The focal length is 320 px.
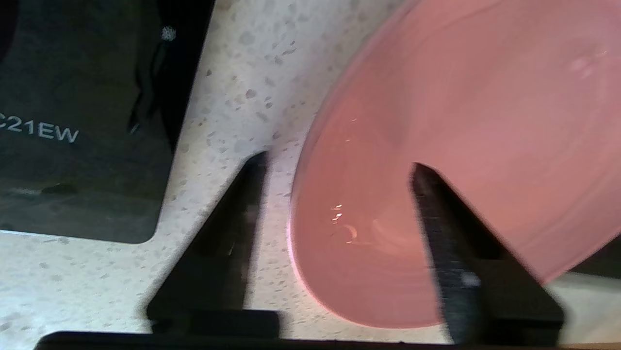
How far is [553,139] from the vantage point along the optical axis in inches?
6.21

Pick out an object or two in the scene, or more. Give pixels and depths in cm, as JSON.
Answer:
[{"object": "plate", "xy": [461, 121], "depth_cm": 13.6}]

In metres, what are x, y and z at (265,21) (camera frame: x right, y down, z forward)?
(-0.015, -0.049, 0.100)

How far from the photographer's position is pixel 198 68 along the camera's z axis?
0.335 feet

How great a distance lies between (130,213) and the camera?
119 mm

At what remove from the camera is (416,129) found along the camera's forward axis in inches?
5.21

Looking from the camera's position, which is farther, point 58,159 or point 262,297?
point 262,297

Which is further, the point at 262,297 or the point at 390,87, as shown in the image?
the point at 262,297

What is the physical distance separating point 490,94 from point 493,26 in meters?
0.027

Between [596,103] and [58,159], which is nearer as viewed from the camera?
[58,159]

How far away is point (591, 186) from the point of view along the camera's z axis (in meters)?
0.182

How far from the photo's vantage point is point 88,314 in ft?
0.491

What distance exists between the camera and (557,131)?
0.155 m

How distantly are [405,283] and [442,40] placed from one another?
0.123m

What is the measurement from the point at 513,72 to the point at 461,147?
0.119ft

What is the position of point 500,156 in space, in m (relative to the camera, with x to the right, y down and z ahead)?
(0.092, -0.009, 0.154)

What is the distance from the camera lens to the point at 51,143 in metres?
0.098
